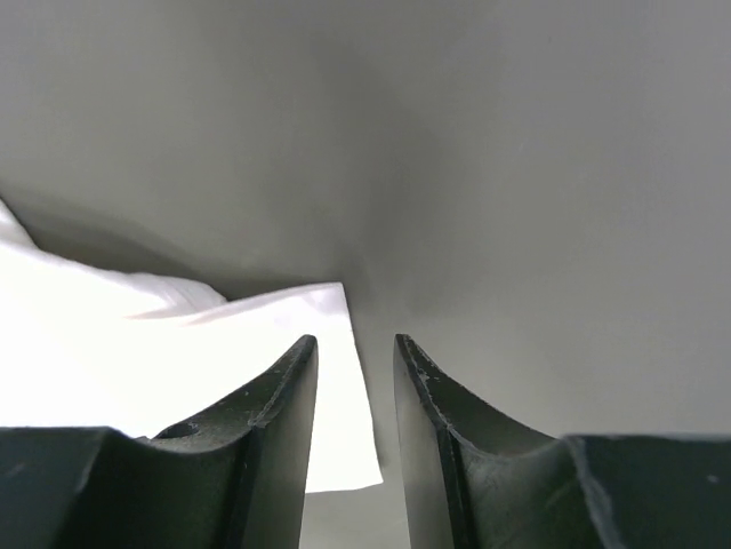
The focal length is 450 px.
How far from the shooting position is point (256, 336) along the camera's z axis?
0.166 meters

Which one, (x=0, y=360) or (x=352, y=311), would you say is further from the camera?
(x=0, y=360)

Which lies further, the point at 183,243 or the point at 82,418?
the point at 82,418

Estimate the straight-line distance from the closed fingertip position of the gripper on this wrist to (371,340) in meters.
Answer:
0.020

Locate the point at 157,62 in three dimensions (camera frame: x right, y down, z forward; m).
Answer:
(-0.062, -0.064, 0.131)

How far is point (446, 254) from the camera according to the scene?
14.8cm

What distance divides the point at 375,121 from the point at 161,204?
0.258 ft

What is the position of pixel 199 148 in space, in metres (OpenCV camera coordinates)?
(-0.053, -0.041, 0.142)

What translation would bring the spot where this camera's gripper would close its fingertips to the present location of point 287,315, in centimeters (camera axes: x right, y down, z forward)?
(-2.5, -0.7, 1.4)

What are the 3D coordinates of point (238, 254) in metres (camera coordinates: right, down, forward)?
(-0.045, -0.008, 0.158)

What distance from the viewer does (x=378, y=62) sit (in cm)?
12.4

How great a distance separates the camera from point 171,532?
43mm

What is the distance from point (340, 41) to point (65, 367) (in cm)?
16.8

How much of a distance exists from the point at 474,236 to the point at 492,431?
0.272 ft

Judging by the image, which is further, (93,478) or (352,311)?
(352,311)

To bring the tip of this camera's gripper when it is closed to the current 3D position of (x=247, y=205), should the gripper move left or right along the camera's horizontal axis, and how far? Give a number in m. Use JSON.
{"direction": "left", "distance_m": 0.036}

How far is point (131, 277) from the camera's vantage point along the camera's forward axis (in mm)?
161

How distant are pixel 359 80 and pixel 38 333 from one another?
6.20 inches

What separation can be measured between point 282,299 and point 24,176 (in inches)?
3.92

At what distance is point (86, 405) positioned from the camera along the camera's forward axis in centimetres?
19.4

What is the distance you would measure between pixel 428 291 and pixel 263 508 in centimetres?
10.1

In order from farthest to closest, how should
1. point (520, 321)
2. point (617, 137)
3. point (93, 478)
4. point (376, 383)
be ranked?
1. point (376, 383)
2. point (520, 321)
3. point (617, 137)
4. point (93, 478)

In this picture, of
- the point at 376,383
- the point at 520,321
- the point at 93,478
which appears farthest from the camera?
the point at 376,383

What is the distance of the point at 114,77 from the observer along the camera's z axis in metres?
0.135

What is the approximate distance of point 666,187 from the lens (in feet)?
0.425

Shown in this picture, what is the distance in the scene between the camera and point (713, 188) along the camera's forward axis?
0.420 ft

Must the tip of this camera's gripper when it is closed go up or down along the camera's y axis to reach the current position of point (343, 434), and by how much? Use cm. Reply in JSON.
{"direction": "down", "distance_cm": 4.5}
